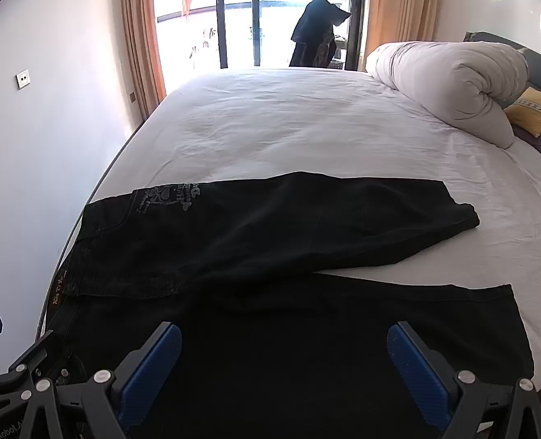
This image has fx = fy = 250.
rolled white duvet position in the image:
(454,85)
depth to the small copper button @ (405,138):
small copper button not visible
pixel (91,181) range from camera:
141.0cm
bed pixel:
(324,129)
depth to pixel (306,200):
44.7cm
